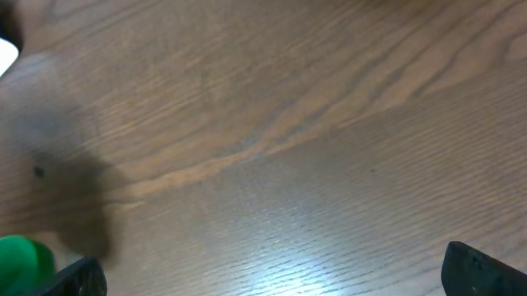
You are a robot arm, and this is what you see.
**If the gripper were to line up with the green lid near (12, 265), would it shift left or right?**
Left

**Estimate how far from the lens the green lid near (12, 265) is. Roughly is fine. Write numbers in words.**
Two hundred seventy-four millimetres

